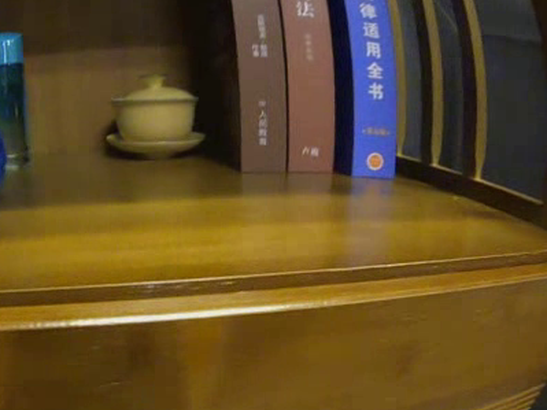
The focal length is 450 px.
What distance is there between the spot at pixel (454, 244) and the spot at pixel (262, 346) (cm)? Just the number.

11.5

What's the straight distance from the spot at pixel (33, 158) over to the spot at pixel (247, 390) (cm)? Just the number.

34.8

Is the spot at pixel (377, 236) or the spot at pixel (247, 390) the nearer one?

spot at pixel (247, 390)

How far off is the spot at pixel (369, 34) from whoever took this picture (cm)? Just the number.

31.7

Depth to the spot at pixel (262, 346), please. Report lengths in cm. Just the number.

12.8

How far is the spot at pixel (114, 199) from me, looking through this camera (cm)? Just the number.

22.9

